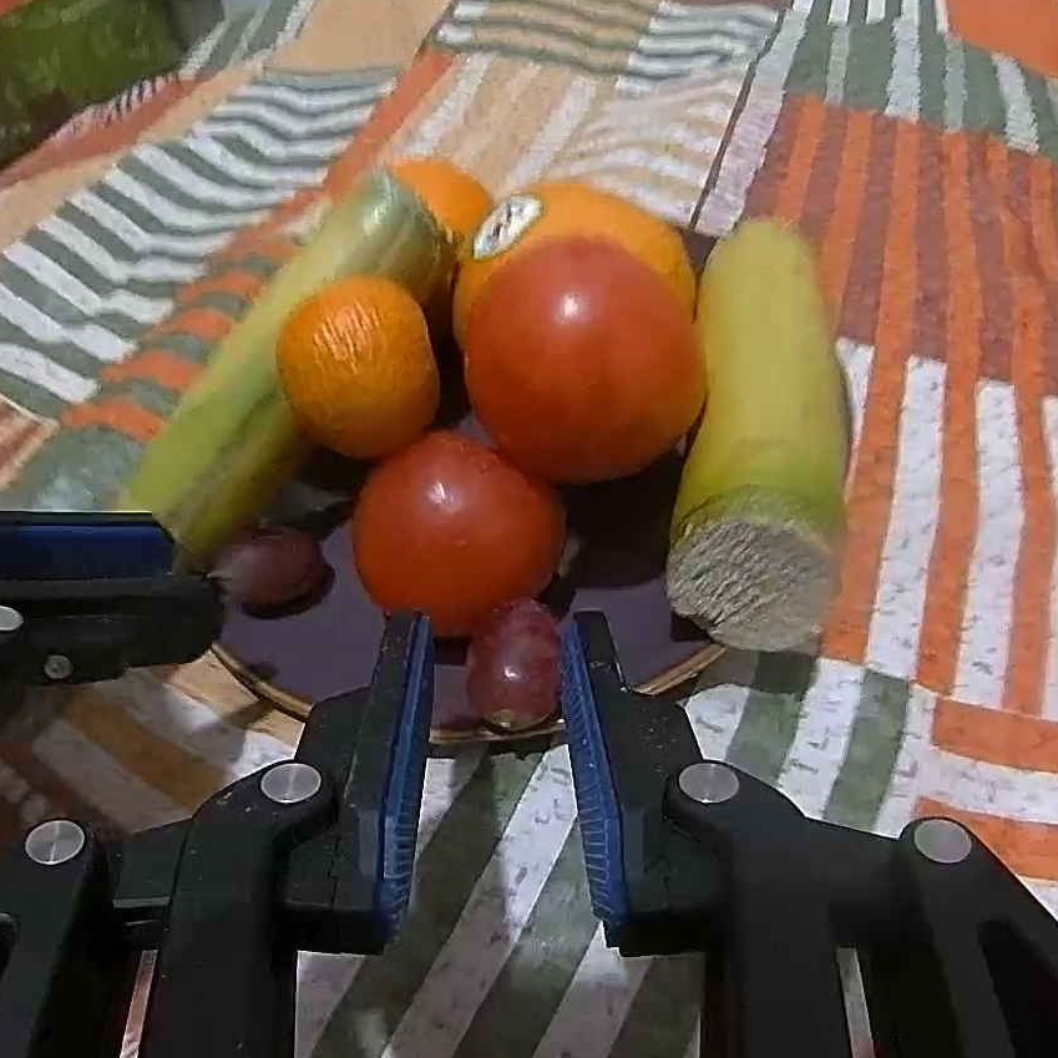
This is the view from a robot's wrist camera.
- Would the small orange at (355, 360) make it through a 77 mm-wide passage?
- Yes
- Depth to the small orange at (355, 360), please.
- 154 mm, roughly.
